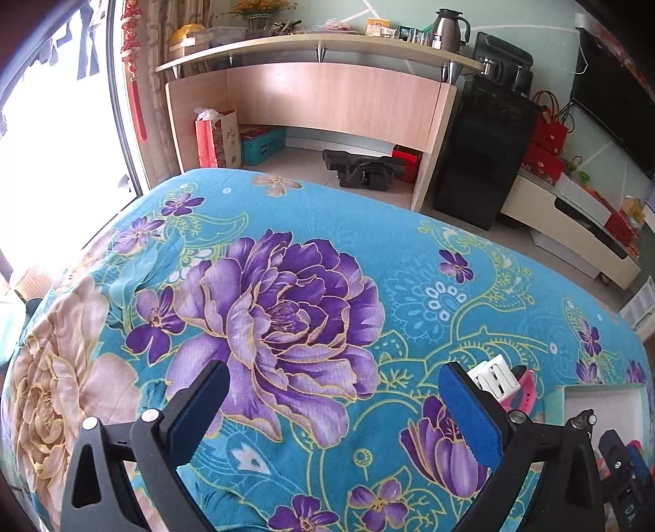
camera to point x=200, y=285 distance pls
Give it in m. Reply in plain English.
The camera sees point x=200, y=285 at a depth of 0.215 m.
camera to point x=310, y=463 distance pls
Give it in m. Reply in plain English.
The camera sees point x=310, y=463 at a depth of 0.137 m.
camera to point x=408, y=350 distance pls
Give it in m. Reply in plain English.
The camera sees point x=408, y=350 at a depth of 0.196 m.
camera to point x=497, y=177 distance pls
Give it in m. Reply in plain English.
The camera sees point x=497, y=177 at a depth of 0.873 m.
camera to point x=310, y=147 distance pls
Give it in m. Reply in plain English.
The camera sees point x=310, y=147 at a depth of 1.438 m.
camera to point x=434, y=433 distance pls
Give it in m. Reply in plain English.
The camera sees point x=434, y=433 at a depth of 0.156 m.
